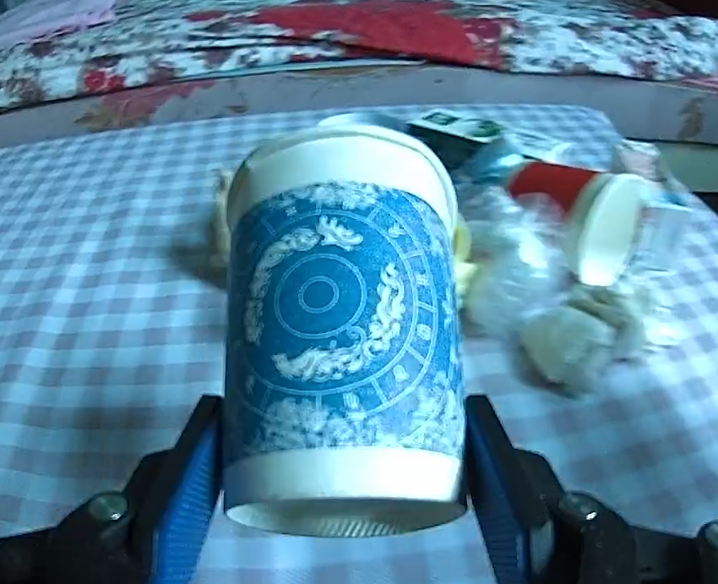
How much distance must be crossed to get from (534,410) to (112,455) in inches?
7.84

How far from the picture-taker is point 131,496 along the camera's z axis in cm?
7.6

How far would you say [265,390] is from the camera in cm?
9.4

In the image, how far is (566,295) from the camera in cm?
26.1

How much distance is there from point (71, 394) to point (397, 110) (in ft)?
1.42

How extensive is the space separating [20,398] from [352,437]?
0.23 m

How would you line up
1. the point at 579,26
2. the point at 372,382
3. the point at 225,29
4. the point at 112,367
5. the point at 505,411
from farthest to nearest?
the point at 579,26 > the point at 225,29 > the point at 112,367 > the point at 505,411 > the point at 372,382

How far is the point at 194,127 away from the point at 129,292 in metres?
0.28

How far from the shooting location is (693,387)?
0.768ft

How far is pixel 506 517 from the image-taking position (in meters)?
0.08

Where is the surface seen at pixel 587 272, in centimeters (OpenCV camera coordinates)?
(13.5, -1.1, 28.5)

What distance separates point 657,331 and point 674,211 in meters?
0.08

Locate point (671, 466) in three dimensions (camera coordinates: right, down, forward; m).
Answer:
(0.146, 0.082, 0.200)

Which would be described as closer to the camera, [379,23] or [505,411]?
[505,411]

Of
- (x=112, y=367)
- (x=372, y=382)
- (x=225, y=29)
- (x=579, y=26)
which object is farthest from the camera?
(x=579, y=26)

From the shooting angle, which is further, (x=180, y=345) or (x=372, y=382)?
(x=180, y=345)

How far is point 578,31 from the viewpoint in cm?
62.1

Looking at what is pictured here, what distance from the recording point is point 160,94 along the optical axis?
56.2cm

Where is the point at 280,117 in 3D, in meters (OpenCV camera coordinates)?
(-0.083, -0.188, 0.529)

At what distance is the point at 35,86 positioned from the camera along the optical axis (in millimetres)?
523

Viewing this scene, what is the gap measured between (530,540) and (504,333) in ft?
0.69

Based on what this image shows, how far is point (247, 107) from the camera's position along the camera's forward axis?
0.59 m

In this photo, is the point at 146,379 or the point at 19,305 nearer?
the point at 146,379
